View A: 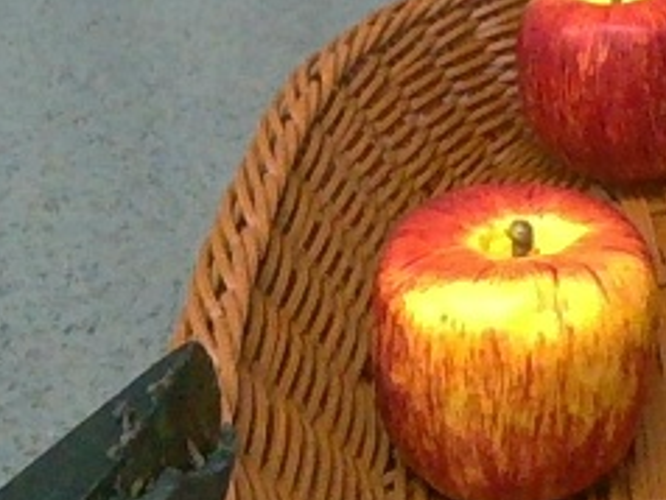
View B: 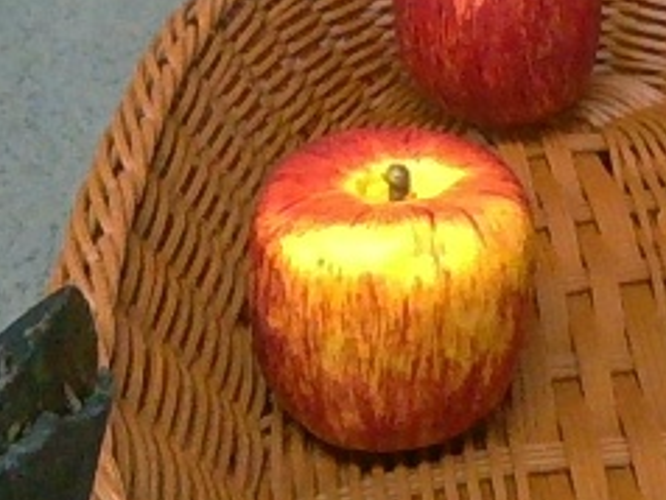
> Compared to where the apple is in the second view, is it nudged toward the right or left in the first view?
Right
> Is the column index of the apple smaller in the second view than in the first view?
Yes
